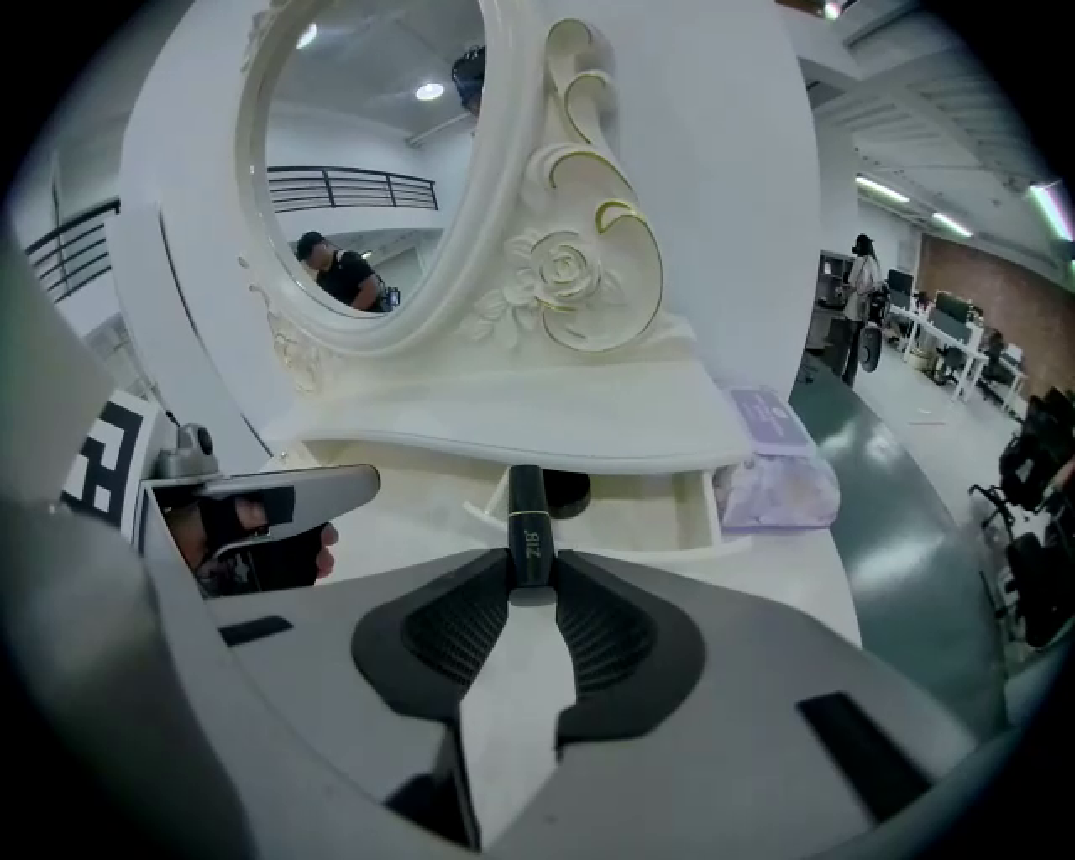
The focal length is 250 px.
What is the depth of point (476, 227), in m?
0.186
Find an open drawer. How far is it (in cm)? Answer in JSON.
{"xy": [659, 519], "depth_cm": 18.5}
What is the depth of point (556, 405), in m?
0.211
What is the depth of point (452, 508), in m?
0.261
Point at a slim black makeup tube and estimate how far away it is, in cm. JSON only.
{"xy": [529, 513], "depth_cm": 11.6}
